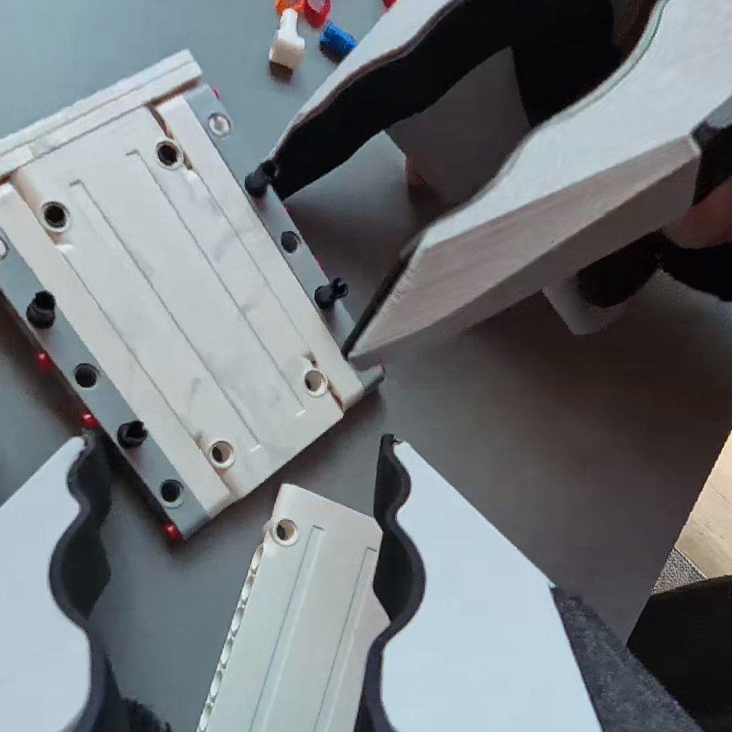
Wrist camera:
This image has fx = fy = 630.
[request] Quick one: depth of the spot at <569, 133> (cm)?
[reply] 13.3 cm, roughly.
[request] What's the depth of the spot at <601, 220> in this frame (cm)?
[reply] 12.8 cm, roughly.
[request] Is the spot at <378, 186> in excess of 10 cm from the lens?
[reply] yes
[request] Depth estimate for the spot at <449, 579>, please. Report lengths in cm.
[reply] Maybe 9.3 cm.
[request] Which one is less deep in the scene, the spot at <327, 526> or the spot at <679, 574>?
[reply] That would be the spot at <327, 526>.
